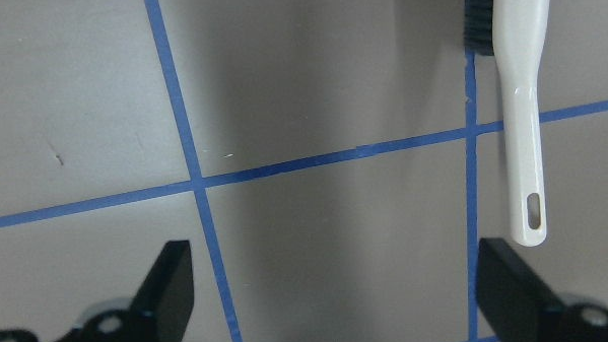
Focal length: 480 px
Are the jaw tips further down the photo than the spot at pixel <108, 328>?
No
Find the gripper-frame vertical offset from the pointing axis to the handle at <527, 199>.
5 cm down
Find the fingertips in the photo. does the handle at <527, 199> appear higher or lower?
Higher
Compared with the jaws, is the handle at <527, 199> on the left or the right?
Right
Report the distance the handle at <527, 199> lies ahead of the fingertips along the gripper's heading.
19 cm
